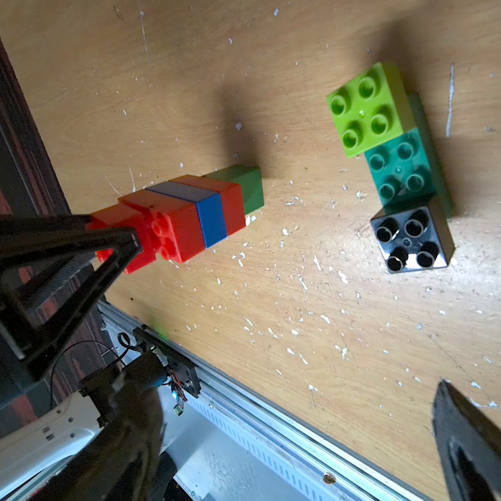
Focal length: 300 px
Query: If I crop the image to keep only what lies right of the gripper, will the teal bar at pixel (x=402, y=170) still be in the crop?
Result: yes
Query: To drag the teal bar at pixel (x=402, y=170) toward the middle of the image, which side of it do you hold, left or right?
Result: left
